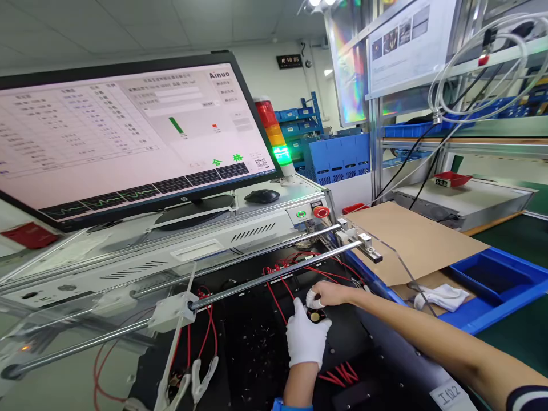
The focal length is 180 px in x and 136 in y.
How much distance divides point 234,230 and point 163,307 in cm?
20.1

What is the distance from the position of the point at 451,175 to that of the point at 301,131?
313.7cm

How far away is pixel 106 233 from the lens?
0.574 meters

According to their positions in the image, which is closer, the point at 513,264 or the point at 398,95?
the point at 513,264

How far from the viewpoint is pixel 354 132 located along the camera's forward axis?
83.0 cm

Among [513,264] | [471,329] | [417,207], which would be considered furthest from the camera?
[417,207]

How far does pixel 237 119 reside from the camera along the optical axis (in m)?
0.405

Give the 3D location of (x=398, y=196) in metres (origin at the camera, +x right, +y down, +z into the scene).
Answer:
(0.701, -0.068, 0.898)

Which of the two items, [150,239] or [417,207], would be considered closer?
[150,239]

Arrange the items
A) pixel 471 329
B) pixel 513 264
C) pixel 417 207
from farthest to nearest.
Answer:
pixel 417 207
pixel 513 264
pixel 471 329

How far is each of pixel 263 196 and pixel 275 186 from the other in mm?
128

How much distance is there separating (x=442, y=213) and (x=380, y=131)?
1.830ft

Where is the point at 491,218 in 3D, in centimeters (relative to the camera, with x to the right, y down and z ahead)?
(89.3, 7.2, 57.5)

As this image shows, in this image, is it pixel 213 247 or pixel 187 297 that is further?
pixel 213 247

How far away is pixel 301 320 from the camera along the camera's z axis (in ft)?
1.125

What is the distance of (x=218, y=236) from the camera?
1.356 ft

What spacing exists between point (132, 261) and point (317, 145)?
79.4 cm

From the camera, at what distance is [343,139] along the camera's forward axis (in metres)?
0.819

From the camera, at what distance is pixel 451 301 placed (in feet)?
1.190

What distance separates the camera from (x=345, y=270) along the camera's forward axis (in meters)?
0.633

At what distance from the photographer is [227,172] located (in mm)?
471

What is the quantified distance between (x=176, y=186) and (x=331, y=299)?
1.593 feet

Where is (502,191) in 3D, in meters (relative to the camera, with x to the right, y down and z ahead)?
(1.028, -0.087, 0.625)
